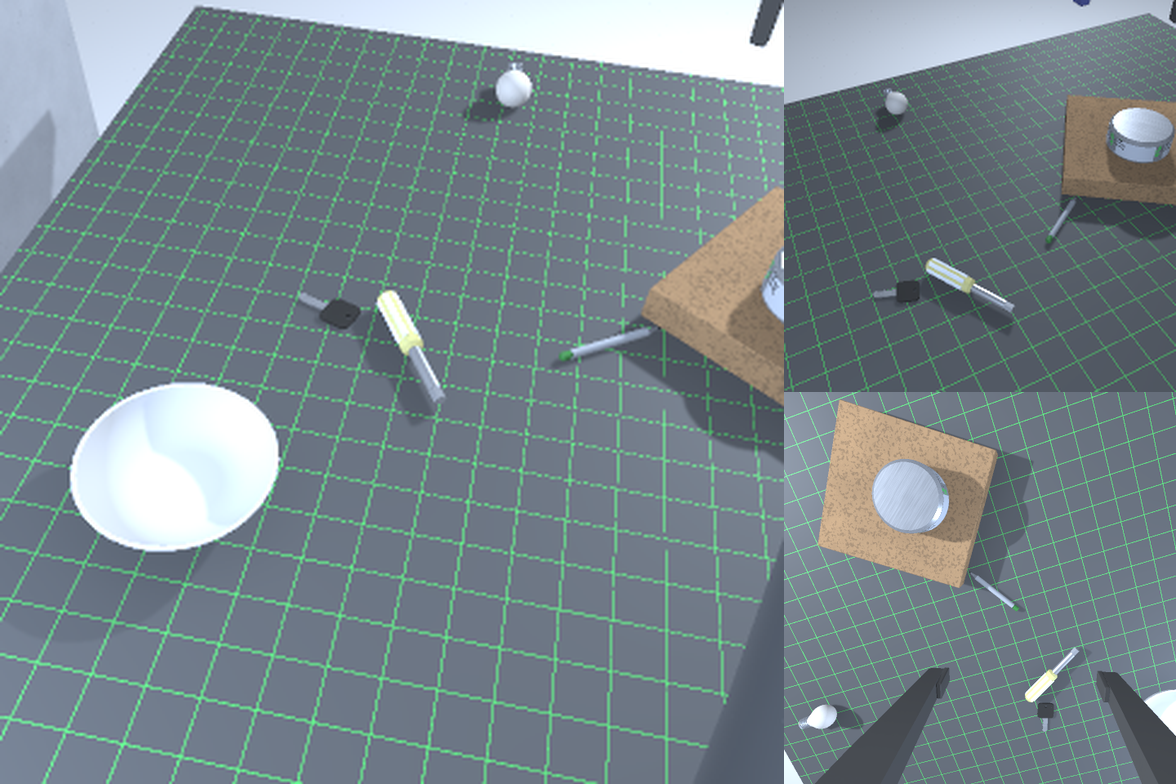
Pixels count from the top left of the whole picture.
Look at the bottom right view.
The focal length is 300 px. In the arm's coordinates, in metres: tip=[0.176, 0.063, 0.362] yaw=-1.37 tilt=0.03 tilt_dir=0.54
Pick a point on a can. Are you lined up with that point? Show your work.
Can: at (910, 496)
Spot straight below the gripper: (1026, 571)
Gap right in the picture ~ -0.137 m
Gap up in the picture ~ 0.097 m
Picture right, in the arm's axes = (cos(yaw), sin(yaw)) = (cos(-1.37), sin(-1.37)) = (0.199, -0.980)
Picture up, in the arm's axes = (-sin(yaw), cos(yaw)) = (0.980, 0.199)
Move = gap right * picture right + gap up * picture up = -0.137 * (0.199, -0.980) + 0.097 * (0.980, 0.199) = (0.068, 0.154) m
Goal = tip + move = (0.176, 0.063) + (0.068, 0.154) = (0.244, 0.217) m
Length of the move = sqrt(0.068**2 + 0.154**2) = 0.168 m
Lined up (within 0.02 m)? 0.168 >= 0.02, so no
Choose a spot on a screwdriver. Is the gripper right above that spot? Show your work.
Screwdriver: at (1048, 678)
Spot straight below the gripper: (1026, 571)
Gap right in the picture ~ 0.035 m
Gap up in the picture ~ -0.159 m
Picture right, in the arm's axes = (cos(yaw), sin(yaw)) = (cos(-1.37), sin(-1.37)) = (0.199, -0.980)
Picture up, in the arm's axes = (-sin(yaw), cos(yaw)) = (0.980, 0.199)
Move = gap right * picture right + gap up * picture up = 0.035 * (0.199, -0.980) + (-0.159) * (0.980, 0.199) = (-0.149, -0.066) m
Goal = tip + move = (0.176, 0.063) + (-0.149, -0.066) = (0.027, -0.003) m
Length of the move = sqrt((-0.149)**2 + (-0.066)**2) = 0.163 m
Lined up (within 0.02 m)? 0.163 >= 0.02, so no
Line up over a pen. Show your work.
Pen: at (995, 591)
Spot straight below the gripper: (1026, 571)
Gap right in the picture ~ -0.046 m
Gap up in the picture ~ -0.029 m
Picture right, in the arm's axes = (cos(yaw), sin(yaw)) = (cos(-1.37), sin(-1.37)) = (0.199, -0.980)
Picture up, in the arm's axes = (-sin(yaw), cos(yaw)) = (0.980, 0.199)
Move = gap right * picture right + gap up * picture up = -0.046 * (0.199, -0.980) + (-0.029) * (0.980, 0.199) = (-0.038, 0.039) m
Goal = tip + move = (0.176, 0.063) + (-0.038, 0.039) = (0.138, 0.102) m
Length of the move = sqrt((-0.038)**2 + 0.039**2) = 0.054 m
Lined up before the move (within 0.02 m)? 0.054 >= 0.02, so no
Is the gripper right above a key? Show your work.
Key: at (1045, 713)
Spot straight below the gripper: (1026, 571)
Gap right in the picture ~ 0.035 m
Gap up in the picture ~ -0.230 m
Picture right, in the arm's axes = (cos(yaw), sin(yaw)) = (cos(-1.37), sin(-1.37)) = (0.199, -0.980)
Picture up, in the arm's axes = (-sin(yaw), cos(yaw)) = (0.980, 0.199)
Move = gap right * picture right + gap up * picture up = 0.035 * (0.199, -0.980) + (-0.230) * (0.980, 0.199) = (-0.218, -0.080) m
Goal = tip + move = (0.176, 0.063) + (-0.218, -0.080) = (-0.042, -0.017) m
Length of the move = sqrt((-0.218)**2 + (-0.080)**2) = 0.232 m
Lined up (within 0.02 m)? 0.232 >= 0.02, so no
